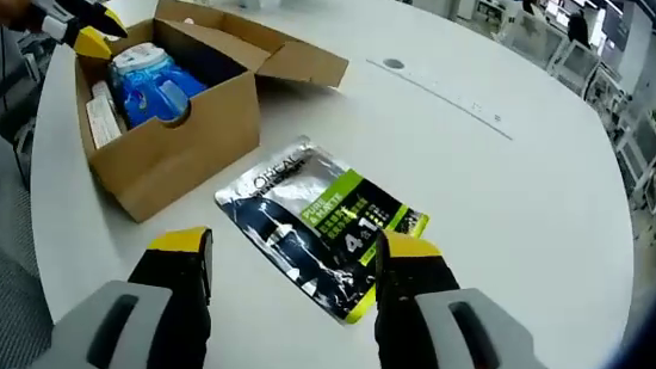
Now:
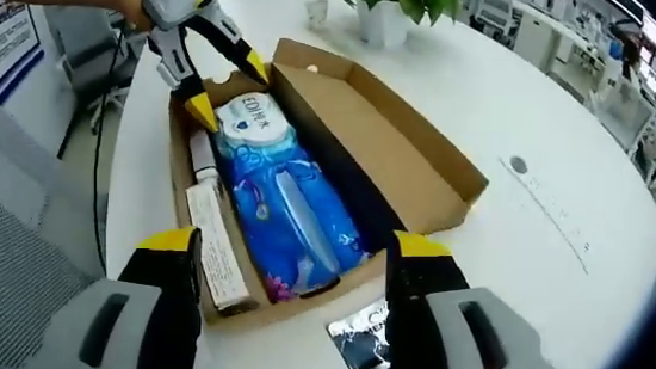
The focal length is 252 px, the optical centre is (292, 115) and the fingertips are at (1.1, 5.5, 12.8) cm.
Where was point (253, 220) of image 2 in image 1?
[137, 114]
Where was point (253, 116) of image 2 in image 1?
[139, 53]
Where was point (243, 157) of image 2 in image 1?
[131, 77]
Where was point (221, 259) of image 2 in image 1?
[107, 131]
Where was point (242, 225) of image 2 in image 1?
[129, 122]
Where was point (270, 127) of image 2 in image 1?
[151, 54]
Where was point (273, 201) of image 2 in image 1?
[151, 92]
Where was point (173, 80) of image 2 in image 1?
[60, 24]
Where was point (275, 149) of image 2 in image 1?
[155, 67]
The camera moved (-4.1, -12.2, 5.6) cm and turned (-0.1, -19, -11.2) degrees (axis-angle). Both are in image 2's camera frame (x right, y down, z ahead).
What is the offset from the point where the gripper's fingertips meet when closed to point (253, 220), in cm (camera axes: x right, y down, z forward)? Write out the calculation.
Match in image 1: (137, 114)
Lens distortion: too large to triangulate
Estimated depth ~ 21.8 cm
Right of the camera ~ -3.7 cm
Down from the camera ~ 9.7 cm
From the fingertips = (right, down, depth) - fingertips = (-3.7, 9.7, 21.8) - (1.1, 5.5, 12.8) = (-4.8, 4.2, 9.0) cm
Between the fingers? no
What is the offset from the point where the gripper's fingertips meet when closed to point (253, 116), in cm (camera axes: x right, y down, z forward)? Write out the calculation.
Match in image 1: (139, 53)
Lens distortion: too large to triangulate
Estimated depth ~ 30.2 cm
Right of the camera = (x - centre x) * depth / focal length = (253 - 292) * 30.2 / 252 = -4.7 cm
Down from the camera = (y - centre y) * depth / focal length = (116 - 115) * 30.2 / 252 = 0.1 cm
From the fingertips = (right, down, depth) - fingertips = (-4.7, 0.1, 30.2) - (1.1, 5.5, 12.8) = (-5.8, -5.4, 17.4) cm
Between the fingers? no
